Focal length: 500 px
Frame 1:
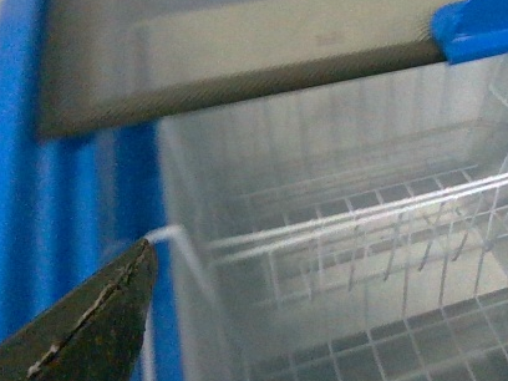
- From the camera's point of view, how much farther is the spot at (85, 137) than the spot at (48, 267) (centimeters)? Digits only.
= 4.9
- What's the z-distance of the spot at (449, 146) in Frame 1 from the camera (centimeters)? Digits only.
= 65.2
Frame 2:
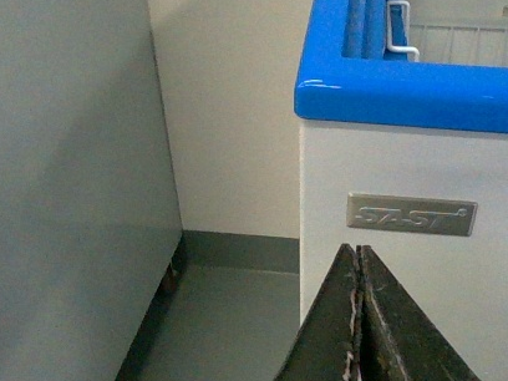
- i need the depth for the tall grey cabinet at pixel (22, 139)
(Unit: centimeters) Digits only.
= 59.4
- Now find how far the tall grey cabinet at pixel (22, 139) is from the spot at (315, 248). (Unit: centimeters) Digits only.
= 42.9
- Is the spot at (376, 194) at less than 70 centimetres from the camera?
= Yes.
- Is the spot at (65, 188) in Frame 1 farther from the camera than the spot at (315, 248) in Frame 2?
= No.
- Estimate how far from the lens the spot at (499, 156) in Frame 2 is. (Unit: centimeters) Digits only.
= 24.0
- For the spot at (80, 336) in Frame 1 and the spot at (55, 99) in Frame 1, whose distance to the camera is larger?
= spot at (55, 99) in Frame 1
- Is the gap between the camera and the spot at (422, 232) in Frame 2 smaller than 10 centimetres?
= No.
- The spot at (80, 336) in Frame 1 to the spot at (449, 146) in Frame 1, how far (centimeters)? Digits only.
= 65.0
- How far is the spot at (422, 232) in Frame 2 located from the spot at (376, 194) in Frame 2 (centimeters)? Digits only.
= 3.8
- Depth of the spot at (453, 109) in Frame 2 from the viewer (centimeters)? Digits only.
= 22.7
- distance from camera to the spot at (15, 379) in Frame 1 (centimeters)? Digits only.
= 6.8
